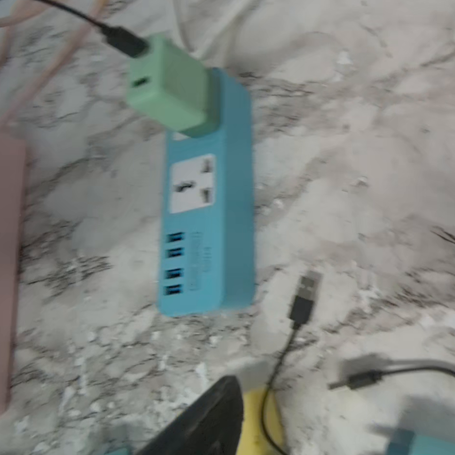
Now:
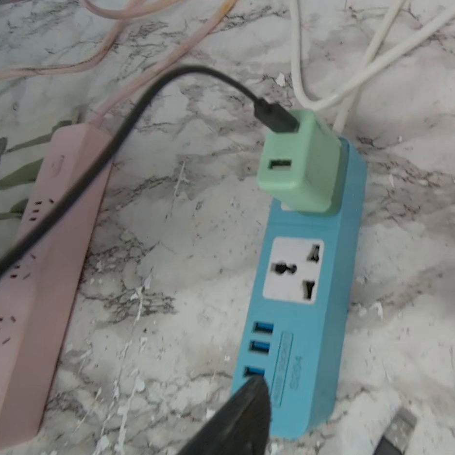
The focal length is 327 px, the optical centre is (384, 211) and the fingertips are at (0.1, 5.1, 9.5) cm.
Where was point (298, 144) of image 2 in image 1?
[153, 61]
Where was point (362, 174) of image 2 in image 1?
[246, 100]
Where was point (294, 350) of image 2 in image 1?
[203, 244]
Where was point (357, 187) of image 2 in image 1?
[241, 110]
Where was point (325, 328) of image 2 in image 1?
[226, 221]
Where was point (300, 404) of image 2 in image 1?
[214, 280]
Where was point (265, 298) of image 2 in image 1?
[172, 213]
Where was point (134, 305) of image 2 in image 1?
[73, 274]
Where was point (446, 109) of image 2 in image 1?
[308, 29]
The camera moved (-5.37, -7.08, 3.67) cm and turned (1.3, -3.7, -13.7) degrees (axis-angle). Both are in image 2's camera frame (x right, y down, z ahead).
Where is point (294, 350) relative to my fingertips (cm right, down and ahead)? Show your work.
Match in image 1: (203, 244)
Lens distortion: small
With the camera's turn undone = (203, 244) rotated by (-1.3, 3.7, 13.7) degrees = (226, 210)
Parallax in y = 210 - 350 = -140 px
Pixels from centre = 210 - 211 = -1 px
Depth = (focal length * move down - pixels from centre * move ahead) / parallax = (327 * (-7.08) - (-1) * 3.67) / (-140) = (-2315.16 - (-3.67)) / (-140) = -2311.49 / (-140) = 16.5 cm
Right of the camera ≈ -4.6 cm
Down from the camera ≈ 6.6 cm
From the fingertips = (right, down, depth) - fingertips = (-4.6, 6.6, 16.5) - (0.1, 5.1, 9.5) = (-4.7, 1.5, 7.0) cm
If I closed now, would that point be between the fingertips? no
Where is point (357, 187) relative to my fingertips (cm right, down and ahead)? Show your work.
Match in image 1: (241, 110)
Lens distortion: small
With the camera's turn undone = (241, 110) rotated by (-1.3, 3.7, 13.7) degrees = (292, 93)
Parallax in y = 93 - 187 = -94 px
Pixels from centre = 93 - 211 = -118 px
Depth = (focal length * move down - pixels from centre * move ahead) / parallax = (327 * (-7.08) - (-118) * 3.67) / (-94) = (-2315.16 - (-433.06)) / (-94) = -1882.1 / (-94) = 20.0 cm
Right of the camera = (x - centre x) * depth / focal length = (357 - 384) * 20.0 / 327 = -1.7 cm
Down from the camera = (y - centre y) * depth / focal length = (187 - 211) * 20.0 / 327 = -1.5 cm
From the fingertips = (right, down, depth) - fingertips = (-1.7, -1.5, 20.0) - (0.1, 5.1, 9.5) = (-1.8, -6.6, 10.5) cm
If I closed now, would that point be between the fingertips? no
